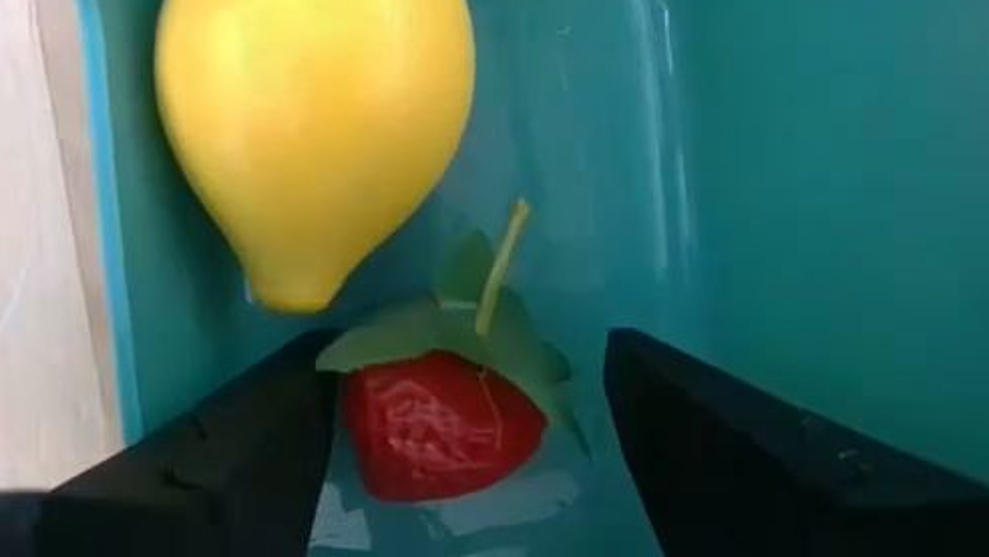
> If the robot was trying to centre the lemon at (316, 83), did its aim overshoot to the right?
yes
> Sweeping your gaze up the frame from its lower edge, which would you notice first, the strawberry at (439, 425) or the lemon at (316, 83)?
the strawberry
